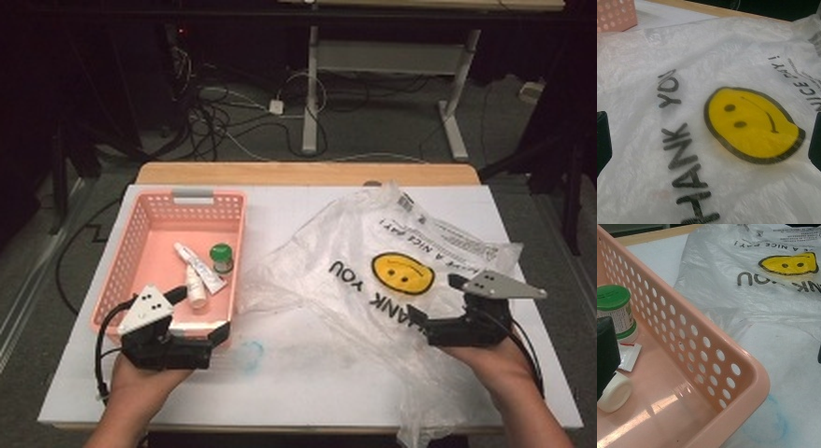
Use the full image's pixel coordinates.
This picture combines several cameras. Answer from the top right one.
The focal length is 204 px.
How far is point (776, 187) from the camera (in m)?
0.17
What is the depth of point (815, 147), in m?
0.08
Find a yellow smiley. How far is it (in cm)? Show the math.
Location: (751, 124)
Opposite edges: (716, 90), (785, 159)
Size in pixels = √((785 - 716)² + (159 - 90)²) = 98 px
True size ≈ 10.9 cm
Depth = focal length · true size / size in pixels = 204 · 10.9 / 98 = 22.7 cm
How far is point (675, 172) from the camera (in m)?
0.18
